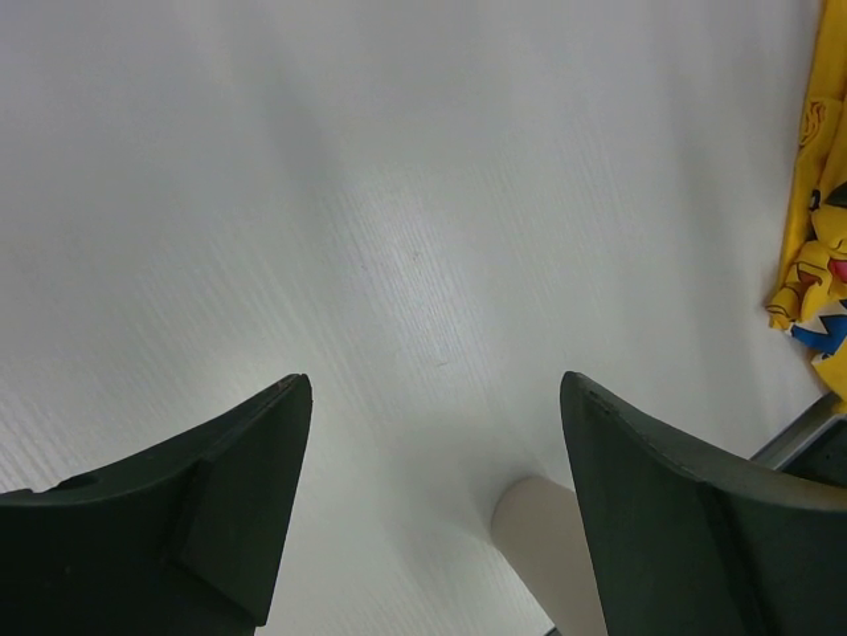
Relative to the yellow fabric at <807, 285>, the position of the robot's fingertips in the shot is lower.
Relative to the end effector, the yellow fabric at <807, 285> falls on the right.
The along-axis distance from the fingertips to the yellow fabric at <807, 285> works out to 22.0cm.
